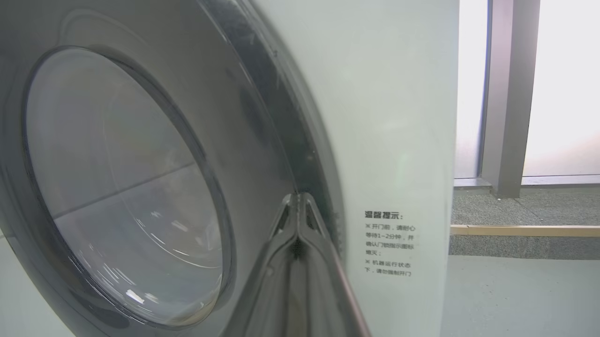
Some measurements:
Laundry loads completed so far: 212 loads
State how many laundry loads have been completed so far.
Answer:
212 loads have been completed so far.
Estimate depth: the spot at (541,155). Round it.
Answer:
36 inches
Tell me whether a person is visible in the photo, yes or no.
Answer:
No, nobody is visible.
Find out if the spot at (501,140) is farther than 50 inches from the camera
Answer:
nope
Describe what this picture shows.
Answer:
A metal gripper is in front of a white front-loading machine, likely a washer, with a round glass door and printed Chinese text on its front.
